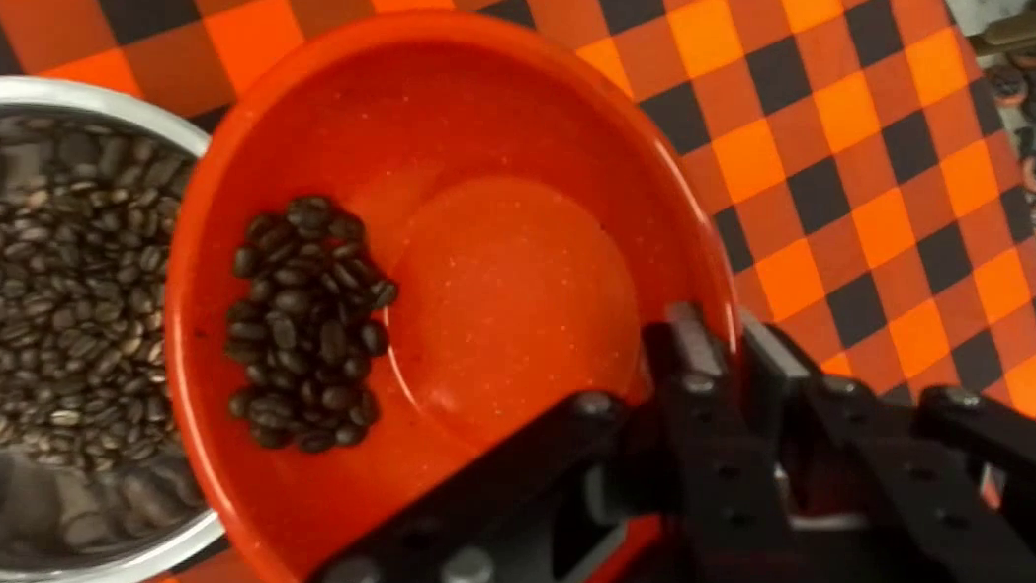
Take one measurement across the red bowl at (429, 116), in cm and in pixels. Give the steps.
True size ≈ 13.6 cm
Edge pixels: (173, 399), (649, 122)
Size in the image = √((649 − 173)² + (399 − 122)²) = 551 px
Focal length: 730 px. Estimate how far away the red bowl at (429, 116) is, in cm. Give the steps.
Distance = focal length × true size / size in the image = 730 × 13.6 / 551 = 18.0 cm
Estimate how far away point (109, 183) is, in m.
0.324
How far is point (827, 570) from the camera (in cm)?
8.8
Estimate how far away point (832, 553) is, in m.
0.091
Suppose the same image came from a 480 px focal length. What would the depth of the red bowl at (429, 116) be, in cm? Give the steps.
Distance = focal length × true size / size in the image = 480 × 13.6 / 551 = 11.8 cm
